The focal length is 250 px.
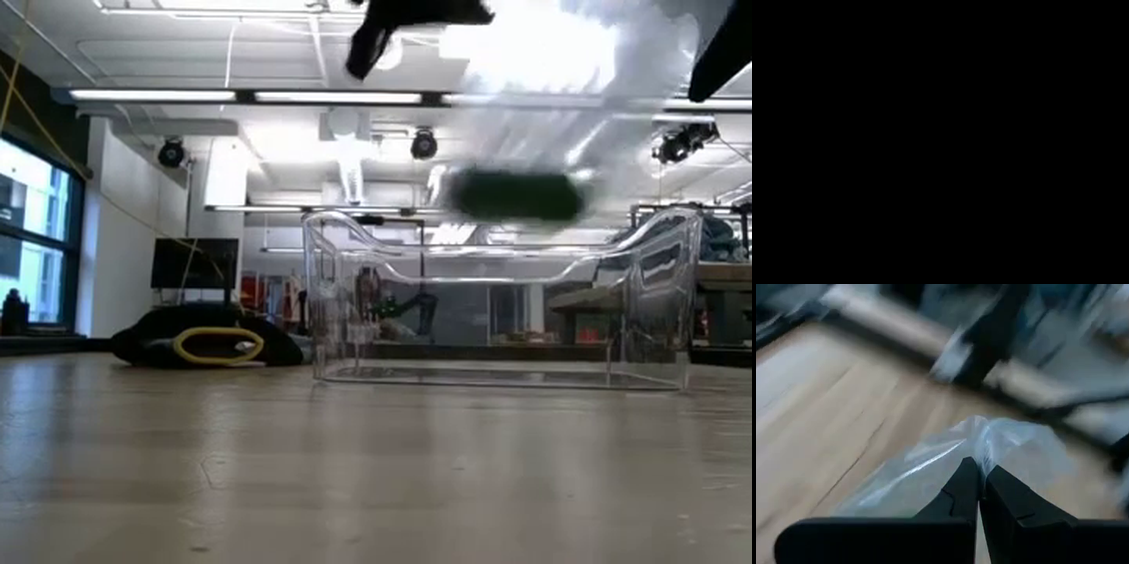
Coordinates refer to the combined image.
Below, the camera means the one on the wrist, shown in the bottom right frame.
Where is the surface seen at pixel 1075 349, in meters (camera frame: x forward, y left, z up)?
(2.309, -1.253, 0.709)

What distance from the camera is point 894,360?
19.95 inches

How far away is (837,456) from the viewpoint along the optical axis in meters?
0.360

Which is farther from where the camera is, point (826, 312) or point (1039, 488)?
point (826, 312)

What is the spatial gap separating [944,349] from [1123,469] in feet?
1.463

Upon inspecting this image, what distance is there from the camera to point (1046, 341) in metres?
2.214

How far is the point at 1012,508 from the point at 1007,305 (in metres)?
0.430

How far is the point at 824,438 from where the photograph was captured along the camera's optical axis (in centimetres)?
37.2

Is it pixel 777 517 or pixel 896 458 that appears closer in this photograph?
pixel 777 517

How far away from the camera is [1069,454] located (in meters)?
0.476

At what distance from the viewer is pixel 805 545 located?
35mm

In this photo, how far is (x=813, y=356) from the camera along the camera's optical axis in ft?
1.511

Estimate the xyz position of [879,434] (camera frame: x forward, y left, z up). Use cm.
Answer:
(39.9, 9.8, -1.5)

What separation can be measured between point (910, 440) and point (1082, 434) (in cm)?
35.5

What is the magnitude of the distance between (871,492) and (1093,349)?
8.943 feet

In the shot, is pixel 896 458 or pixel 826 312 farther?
pixel 826 312

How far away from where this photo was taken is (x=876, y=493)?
1.120ft
